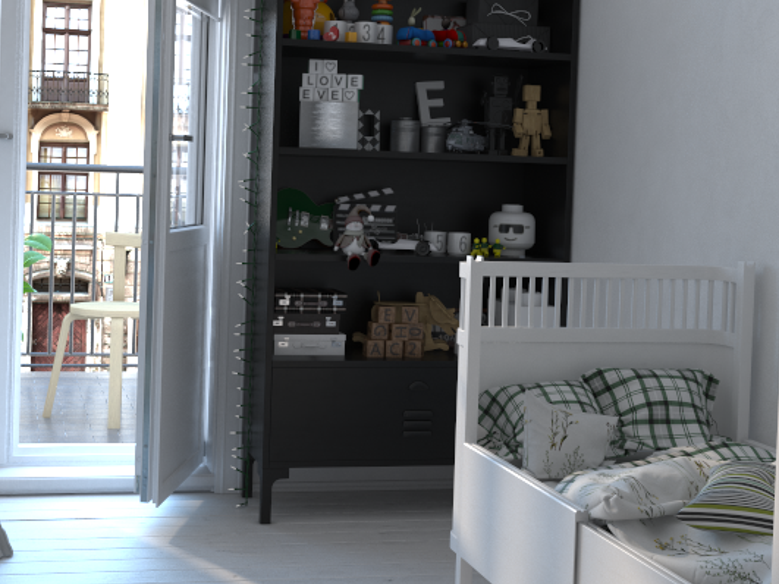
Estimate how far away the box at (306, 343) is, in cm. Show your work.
Opposite edges: (274, 344), (345, 344)
Actual size ≈ 21.1 cm
Size in the image = 345 − 274 = 71 px
Focal length ≈ 1300 px
Distance = focal length × actual size / size in the image = 1300 × 21.1 / 71 = 386.3 cm
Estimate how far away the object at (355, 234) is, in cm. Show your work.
Opposite edges: (349, 212), (375, 266)
Actual size ≈ 17.2 cm
Size in the image = √((375 − 349)² + (266 − 212)²) = 60 px
Distance = focal length × actual size / size in the image = 1300 × 17.2 / 60 = 372.7 cm
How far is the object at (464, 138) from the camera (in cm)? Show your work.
Opposite edges: (419, 137), (510, 138)
Actual size ≈ 27.7 cm
Size in the image = √((510 − 419)² + (138 − 137)²) = 91 px
Distance = focal length × actual size / size in the image = 1300 × 27.7 / 91 = 395.7 cm
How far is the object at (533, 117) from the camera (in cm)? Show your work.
Opposite edges: (531, 84), (531, 155)
Actual size ≈ 21.8 cm
Size in the image = 155 − 84 = 71 px
Distance = focal length × actual size / size in the image = 1300 × 21.8 / 71 = 399.2 cm
